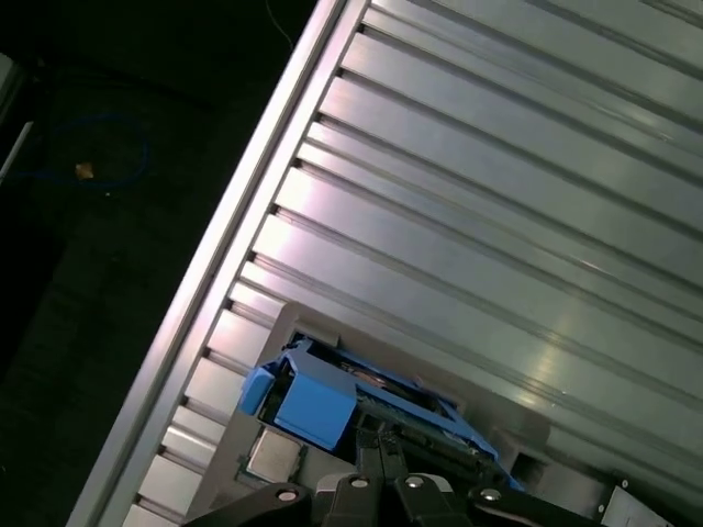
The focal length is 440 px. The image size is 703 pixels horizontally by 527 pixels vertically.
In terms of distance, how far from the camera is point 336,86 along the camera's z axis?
33.5 cm

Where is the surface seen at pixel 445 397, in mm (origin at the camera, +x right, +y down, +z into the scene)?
(66, 92, 306)

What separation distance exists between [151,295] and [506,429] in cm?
101.2

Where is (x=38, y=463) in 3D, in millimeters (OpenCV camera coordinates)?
(-794, 497, 1091)

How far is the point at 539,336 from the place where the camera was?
0.327 metres

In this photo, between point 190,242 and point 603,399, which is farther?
point 190,242

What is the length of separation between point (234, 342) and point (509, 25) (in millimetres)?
323

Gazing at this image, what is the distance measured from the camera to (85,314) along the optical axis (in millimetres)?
1113

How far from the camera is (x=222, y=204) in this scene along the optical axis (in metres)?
0.329

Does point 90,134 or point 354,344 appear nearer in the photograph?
point 354,344

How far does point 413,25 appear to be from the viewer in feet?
1.105

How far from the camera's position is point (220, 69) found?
114.3cm

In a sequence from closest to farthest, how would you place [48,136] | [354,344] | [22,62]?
[354,344] < [22,62] < [48,136]

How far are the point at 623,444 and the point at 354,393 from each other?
0.262 m

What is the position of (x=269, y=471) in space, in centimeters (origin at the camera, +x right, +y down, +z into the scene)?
(-5.7, 14.2, 30.3)

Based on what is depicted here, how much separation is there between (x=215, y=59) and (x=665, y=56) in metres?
1.083

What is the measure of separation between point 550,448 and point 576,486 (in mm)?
34

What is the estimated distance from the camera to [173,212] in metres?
1.122

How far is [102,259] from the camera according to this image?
3.682ft

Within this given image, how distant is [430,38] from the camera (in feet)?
1.103

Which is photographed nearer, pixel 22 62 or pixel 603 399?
pixel 603 399

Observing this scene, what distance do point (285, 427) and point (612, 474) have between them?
0.286 metres

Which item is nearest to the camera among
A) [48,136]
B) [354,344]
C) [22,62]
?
[354,344]
